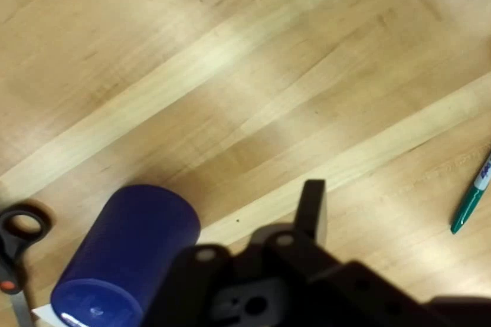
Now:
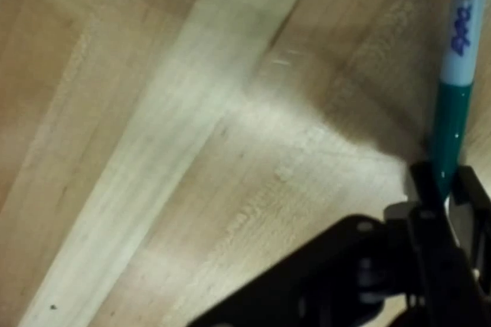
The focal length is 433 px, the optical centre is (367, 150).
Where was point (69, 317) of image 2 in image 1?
[245, 231]
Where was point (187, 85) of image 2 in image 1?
[371, 157]
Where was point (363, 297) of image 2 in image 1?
on the gripper
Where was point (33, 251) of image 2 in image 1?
[252, 197]
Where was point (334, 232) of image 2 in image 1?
on the gripper
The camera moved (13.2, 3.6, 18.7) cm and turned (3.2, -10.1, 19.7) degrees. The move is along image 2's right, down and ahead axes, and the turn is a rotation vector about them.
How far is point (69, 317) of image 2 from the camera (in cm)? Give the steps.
Same point in image 1: (245, 231)
Lens distortion: small
Without the rotation = (245, 231) rotated by (-3.2, 10.1, -19.7) degrees = (359, 277)
Disparity in x = 359 - 69 = 290 px
Pixels from centre = 359 - 367 = -8 px
Depth = (focal length × move right - pixels from centre × move ahead) / disparity = (433 × 13.2 - (-8) × 18.7) / 290 = (5715.6 - (-149.6)) / 290 = 5865.2 / 290 = 20.2 cm
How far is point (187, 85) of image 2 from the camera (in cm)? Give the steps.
Same point in image 1: (371, 157)
Lens distortion: small
Without the rotation = (371, 157) rotated by (-3.2, 10.1, -19.7) degrees = (453, 166)
Disparity in x = 453 - 187 = 266 px
Pixels from centre = 453 - 367 = 86 px
Depth = (focal length × move right - pixels from centre × move ahead) / disparity = (433 × 13.2 - 86 × 18.7) / 266 = (5715.6 - 1608.2) / 266 = 4107.4 / 266 = 15.4 cm
